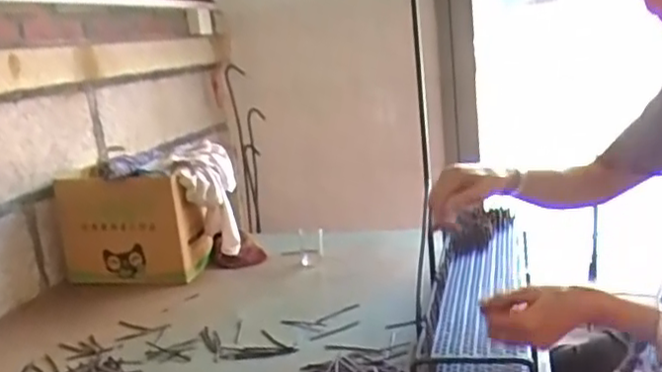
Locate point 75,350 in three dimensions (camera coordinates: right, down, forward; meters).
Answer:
(-0.461, 0.297, 1.224)

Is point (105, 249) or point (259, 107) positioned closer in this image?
point (105, 249)

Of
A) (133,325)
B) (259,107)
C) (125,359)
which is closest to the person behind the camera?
(125,359)

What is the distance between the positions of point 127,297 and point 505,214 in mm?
839

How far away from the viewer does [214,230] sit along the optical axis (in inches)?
63.40

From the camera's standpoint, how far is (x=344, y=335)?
3.781ft

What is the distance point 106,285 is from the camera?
153.5 cm

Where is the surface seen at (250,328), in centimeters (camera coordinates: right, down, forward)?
(-14.9, 26.4, 125.3)

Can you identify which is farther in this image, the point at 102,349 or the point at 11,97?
the point at 11,97

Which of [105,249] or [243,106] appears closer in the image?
[105,249]

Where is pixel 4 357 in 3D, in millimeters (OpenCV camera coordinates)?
(-586, 308, 1217)

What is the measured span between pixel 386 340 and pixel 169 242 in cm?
60.2

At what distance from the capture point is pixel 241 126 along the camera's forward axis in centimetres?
245.6

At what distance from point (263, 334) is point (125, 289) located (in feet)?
1.496

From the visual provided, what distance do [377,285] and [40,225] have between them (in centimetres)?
79.2

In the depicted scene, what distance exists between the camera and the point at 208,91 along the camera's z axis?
2491 millimetres

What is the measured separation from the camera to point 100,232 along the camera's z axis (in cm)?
154.4

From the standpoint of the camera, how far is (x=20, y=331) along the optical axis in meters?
1.311

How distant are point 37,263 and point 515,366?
45.39 inches

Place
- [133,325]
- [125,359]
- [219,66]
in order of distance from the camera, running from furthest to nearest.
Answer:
[219,66] → [133,325] → [125,359]

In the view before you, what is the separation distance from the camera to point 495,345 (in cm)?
84.2

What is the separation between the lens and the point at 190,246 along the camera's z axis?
1519mm

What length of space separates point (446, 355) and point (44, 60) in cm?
114.9
